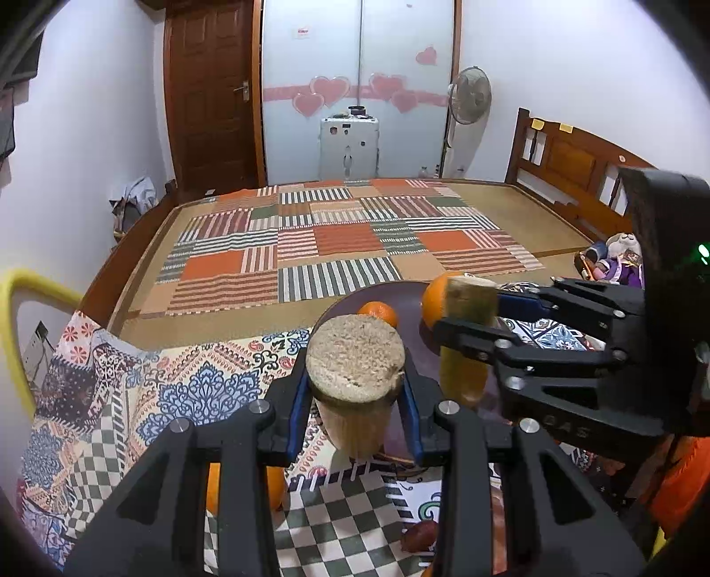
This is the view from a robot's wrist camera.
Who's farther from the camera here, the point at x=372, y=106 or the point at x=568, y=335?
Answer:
point at x=372, y=106
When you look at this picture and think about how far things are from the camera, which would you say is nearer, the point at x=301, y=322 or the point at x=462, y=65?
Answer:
point at x=301, y=322
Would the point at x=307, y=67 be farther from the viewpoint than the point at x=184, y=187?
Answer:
no
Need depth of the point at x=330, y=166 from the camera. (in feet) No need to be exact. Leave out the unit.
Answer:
5
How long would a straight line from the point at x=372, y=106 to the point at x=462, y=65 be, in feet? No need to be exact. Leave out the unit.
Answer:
3
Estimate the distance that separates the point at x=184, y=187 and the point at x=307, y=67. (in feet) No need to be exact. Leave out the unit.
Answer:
5
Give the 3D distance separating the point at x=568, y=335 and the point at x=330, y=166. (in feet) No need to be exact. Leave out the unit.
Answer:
5
